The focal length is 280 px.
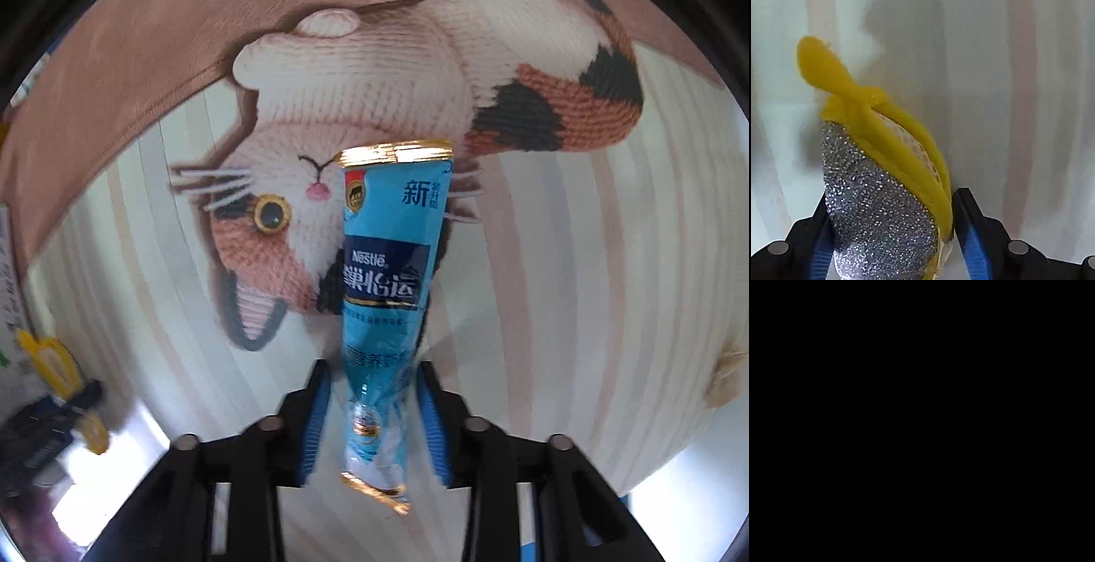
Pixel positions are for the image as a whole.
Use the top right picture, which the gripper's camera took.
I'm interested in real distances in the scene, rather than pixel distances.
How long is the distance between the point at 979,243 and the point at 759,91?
4.44 inches

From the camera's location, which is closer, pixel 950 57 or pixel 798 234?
pixel 798 234

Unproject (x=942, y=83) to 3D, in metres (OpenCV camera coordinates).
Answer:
(0.009, -0.024, 0.118)

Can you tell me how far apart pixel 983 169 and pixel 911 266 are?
0.059 meters

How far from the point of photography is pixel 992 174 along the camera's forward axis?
137 mm

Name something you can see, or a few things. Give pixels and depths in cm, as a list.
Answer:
- scrubbing sponge (880, 221): 9.7 cm
- striped cloth (1029, 40): 11.4 cm

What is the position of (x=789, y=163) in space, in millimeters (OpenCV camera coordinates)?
(-65, 12, 125)

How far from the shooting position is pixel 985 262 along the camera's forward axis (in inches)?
3.11

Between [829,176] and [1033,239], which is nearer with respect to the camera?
[829,176]

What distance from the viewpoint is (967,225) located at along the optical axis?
101 millimetres

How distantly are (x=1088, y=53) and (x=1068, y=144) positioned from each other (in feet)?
0.161

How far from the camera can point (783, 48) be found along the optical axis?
106 millimetres

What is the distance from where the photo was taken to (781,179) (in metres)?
0.128

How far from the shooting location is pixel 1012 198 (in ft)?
0.472

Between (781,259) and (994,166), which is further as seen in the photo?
(994,166)

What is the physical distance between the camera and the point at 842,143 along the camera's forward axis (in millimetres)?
90

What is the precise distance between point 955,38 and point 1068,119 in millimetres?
72

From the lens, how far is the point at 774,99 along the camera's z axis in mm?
113
